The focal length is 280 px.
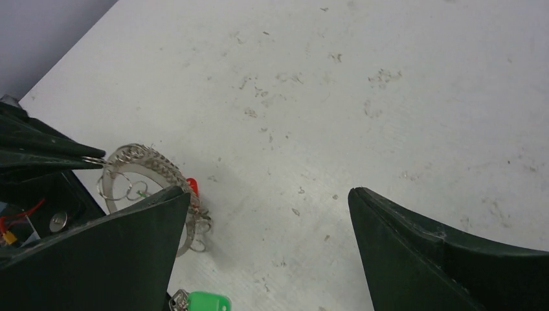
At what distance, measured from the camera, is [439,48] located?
33.0cm

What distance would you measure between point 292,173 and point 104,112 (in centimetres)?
34.6

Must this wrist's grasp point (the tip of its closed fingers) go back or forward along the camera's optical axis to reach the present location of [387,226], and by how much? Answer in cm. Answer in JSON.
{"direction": "back", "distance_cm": 5.2}

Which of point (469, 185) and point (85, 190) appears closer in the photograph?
point (469, 185)

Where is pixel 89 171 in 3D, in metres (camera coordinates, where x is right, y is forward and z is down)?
(-0.277, 0.421, 0.025)

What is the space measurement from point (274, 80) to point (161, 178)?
214 millimetres

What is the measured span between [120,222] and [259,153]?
258 mm

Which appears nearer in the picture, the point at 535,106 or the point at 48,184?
the point at 535,106

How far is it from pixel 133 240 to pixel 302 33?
38.4 centimetres

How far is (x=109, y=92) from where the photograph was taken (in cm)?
48.1

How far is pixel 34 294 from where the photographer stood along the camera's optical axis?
0.182 feet

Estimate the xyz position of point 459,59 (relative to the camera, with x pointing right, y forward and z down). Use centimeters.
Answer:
(21.4, 31.7, -10.9)

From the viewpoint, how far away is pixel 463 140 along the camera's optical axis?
0.281 metres

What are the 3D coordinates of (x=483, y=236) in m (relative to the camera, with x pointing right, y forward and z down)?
(0.186, 0.245, 0.071)

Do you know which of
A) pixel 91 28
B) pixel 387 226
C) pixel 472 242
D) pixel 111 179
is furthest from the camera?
pixel 91 28

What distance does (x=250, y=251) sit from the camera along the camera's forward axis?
30.0 centimetres

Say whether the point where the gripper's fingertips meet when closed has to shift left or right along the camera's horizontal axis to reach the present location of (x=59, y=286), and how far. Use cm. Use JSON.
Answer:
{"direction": "left", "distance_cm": 4.2}

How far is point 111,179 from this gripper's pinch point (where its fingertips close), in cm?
13.9

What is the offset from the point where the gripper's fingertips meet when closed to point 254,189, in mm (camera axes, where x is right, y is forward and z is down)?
(-18, 179, 22)

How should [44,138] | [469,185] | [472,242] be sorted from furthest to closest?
1. [469,185]
2. [44,138]
3. [472,242]

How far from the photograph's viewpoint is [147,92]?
1.481 ft

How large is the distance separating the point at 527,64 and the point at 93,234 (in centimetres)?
40.2

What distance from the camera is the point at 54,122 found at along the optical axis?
1.626 ft

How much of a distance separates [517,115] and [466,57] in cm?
8.5

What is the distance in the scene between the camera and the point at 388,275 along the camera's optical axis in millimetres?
97

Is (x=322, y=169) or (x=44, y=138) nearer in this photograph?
(x=44, y=138)

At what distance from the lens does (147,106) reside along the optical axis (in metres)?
0.438
